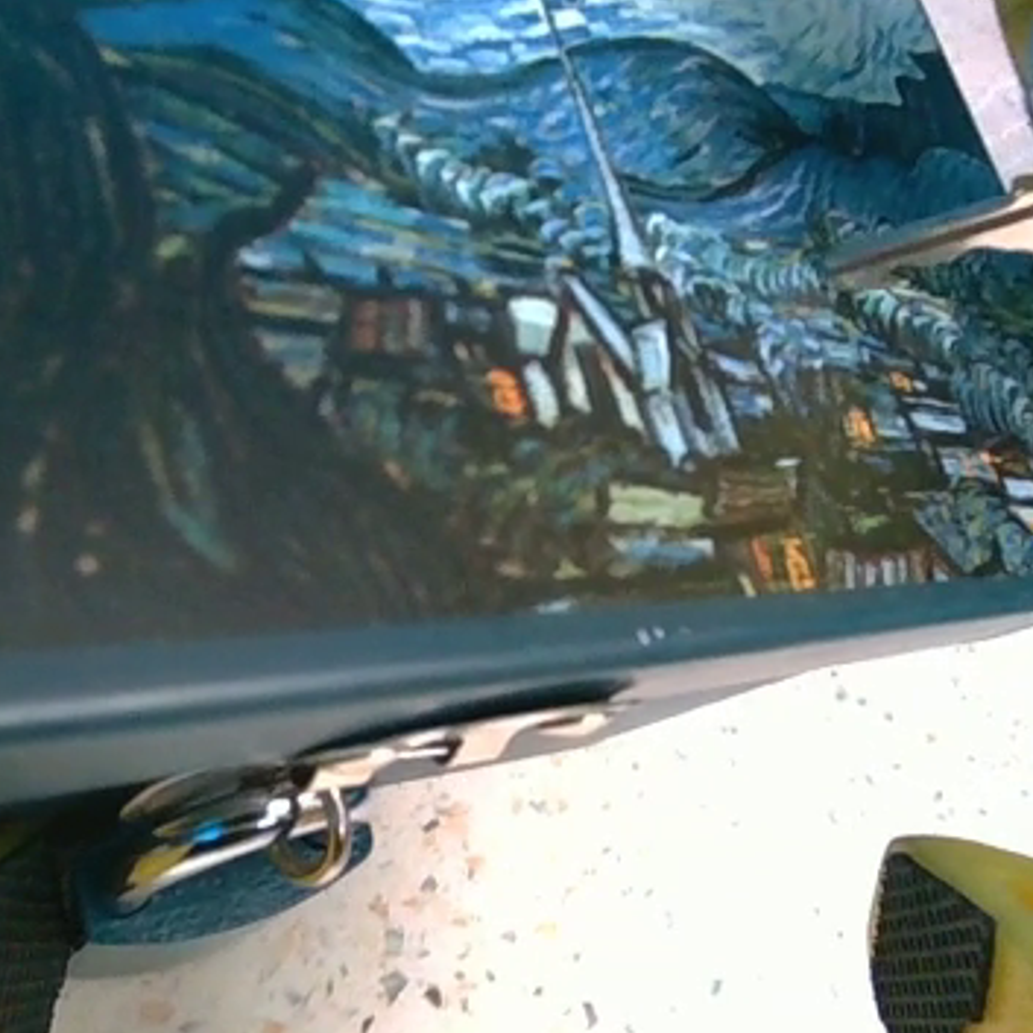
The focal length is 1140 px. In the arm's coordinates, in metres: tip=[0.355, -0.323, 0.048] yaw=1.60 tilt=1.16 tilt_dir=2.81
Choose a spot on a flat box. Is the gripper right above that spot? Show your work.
Flat box: pixel (387, 215)
Going straight down, the gripper lands at: (247, 948)
Error right in the image: about -0.035 m, ignoring height (the point only appears right of the landing spot because of the viewpoint)
Error up in the image: about 0.025 m
Image right, in the arm's axes = (cos(yaw), sin(yaw)) = (cos(1.60), sin(1.60)) = (-0.029, 1.000)
Image up, in the arm's axes = (-sin(yaw), cos(yaw)) = (-1.000, -0.029)
Move = error right * image right + error up * image up = -0.035 * (-0.029, 1.000) + 0.025 * (-1.000, -0.029) = (-0.024, -0.036) m
New position = tip + move = (0.355, -0.323) + (-0.024, -0.036) = (0.331, -0.359) m
Distance to move = sqrt((-0.024)^2 + (-0.036)^2) = 0.043 m
Lined up (within 0.02 m)? 0.043 >= 0.02, so no
